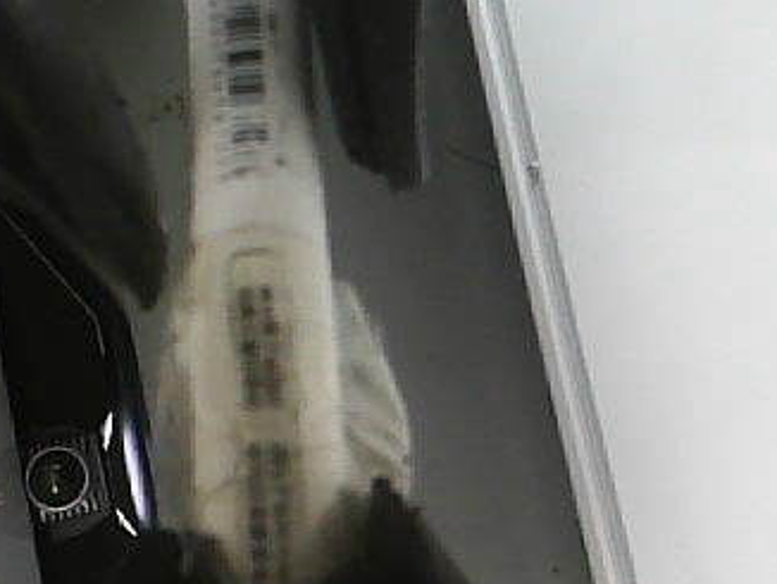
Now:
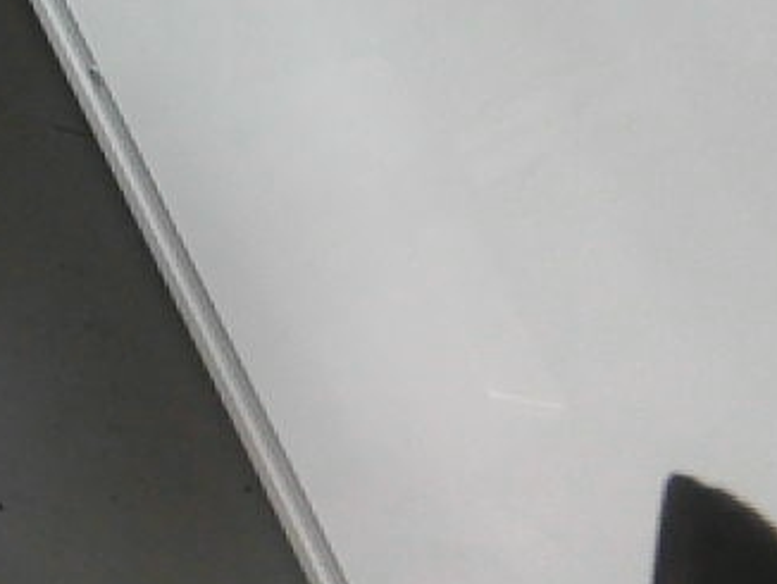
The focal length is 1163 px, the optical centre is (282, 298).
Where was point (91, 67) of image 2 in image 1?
[531, 163]
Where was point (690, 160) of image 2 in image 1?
out of view
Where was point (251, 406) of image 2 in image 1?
[620, 582]
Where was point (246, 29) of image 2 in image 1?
[729, 165]
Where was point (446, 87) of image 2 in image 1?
out of view
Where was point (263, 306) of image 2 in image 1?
[665, 478]
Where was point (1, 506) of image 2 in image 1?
hidden
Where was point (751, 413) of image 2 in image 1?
out of view
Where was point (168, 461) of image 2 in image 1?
[480, 516]
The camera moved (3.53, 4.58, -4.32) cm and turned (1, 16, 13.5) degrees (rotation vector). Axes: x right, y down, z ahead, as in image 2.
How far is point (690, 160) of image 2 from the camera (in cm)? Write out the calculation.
Same point in image 1: out of view, so can't triangulate
Depth ≈ 34.1 cm
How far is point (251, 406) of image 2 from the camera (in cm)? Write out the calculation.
Same point in image 1: (620, 582)
Lens distortion: small
Corrected for the turn = (620, 582) rotated by (-1, -16, -13.5) degrees = (346, 544)
Shift in y = 544 - 406 = 138 px
Pixels from centre = 544 - 298 = 246 px
Depth = (focal length * move down - pixels from centre * move ahead) / shift = (1163 * 4.58 - 246 * (-4.32)) / 138 = (5326.54 - (-1062.72)) / 138 = 6389.26 / 138 = 46.3 cm
